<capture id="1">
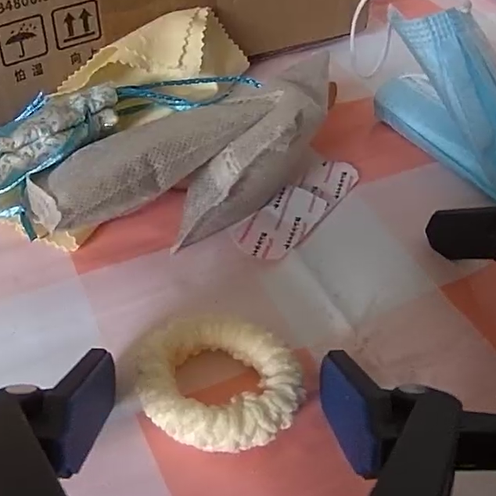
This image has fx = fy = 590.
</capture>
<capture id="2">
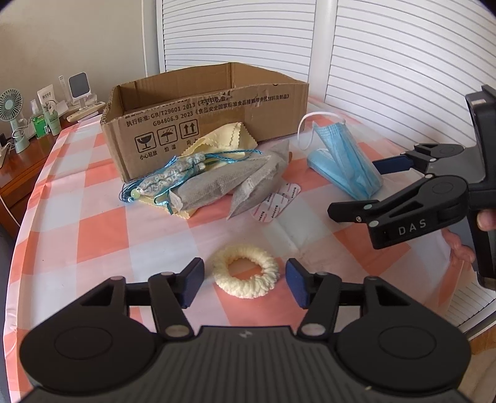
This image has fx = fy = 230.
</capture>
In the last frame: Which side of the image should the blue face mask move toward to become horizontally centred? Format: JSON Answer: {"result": "left"}
